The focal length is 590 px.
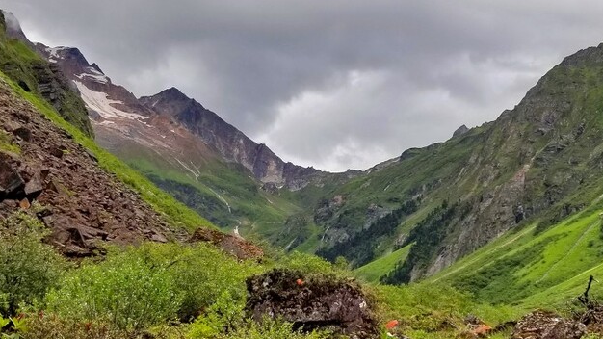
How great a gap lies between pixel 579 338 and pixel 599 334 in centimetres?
64

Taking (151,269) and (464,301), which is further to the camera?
(464,301)

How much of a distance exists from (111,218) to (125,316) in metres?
30.3

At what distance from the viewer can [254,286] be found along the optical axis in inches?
913

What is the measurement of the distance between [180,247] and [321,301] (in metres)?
16.8

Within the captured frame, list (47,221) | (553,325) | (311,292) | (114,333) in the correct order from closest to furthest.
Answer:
(114,333) < (553,325) < (311,292) < (47,221)

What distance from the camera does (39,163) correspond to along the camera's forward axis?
48983 millimetres

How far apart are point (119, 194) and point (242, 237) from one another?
11721 mm

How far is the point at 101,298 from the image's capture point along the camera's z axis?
18.9m

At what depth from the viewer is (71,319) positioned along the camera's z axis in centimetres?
1347

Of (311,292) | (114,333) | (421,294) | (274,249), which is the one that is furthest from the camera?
(274,249)

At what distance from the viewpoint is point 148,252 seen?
3167cm

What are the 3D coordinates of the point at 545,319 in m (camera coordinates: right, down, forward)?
(9.39, 5.76, 21.33)

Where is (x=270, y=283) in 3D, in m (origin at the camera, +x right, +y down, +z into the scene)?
(-1.10, 4.36, 22.54)

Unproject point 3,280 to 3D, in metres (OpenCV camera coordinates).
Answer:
(-9.76, 3.73, 20.87)

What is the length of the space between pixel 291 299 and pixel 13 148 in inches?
1361

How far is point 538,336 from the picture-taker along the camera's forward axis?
1401 centimetres

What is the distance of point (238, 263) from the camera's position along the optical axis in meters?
36.5

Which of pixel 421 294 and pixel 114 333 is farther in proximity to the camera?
pixel 421 294

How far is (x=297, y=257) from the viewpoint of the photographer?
32.1 metres

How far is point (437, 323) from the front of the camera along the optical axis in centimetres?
3010

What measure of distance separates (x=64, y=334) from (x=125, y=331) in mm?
2583

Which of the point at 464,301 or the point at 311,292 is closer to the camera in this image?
the point at 311,292
